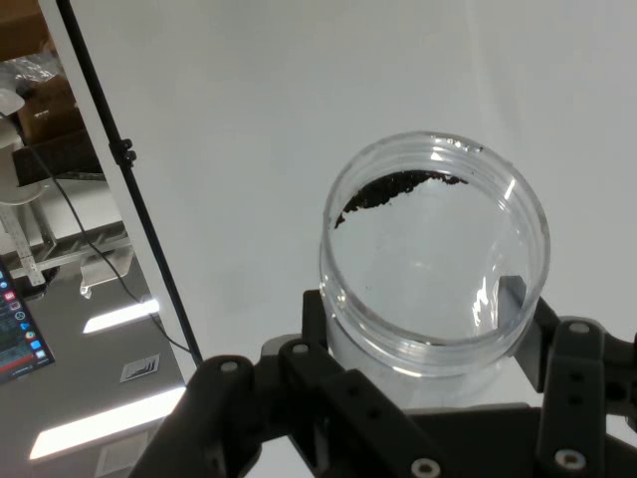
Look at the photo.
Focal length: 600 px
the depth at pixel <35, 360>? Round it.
About 1.1 m

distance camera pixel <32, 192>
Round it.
About 2.3 m

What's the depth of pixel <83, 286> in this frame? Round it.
About 3.9 m

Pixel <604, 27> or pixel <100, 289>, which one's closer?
Pixel <604, 27>

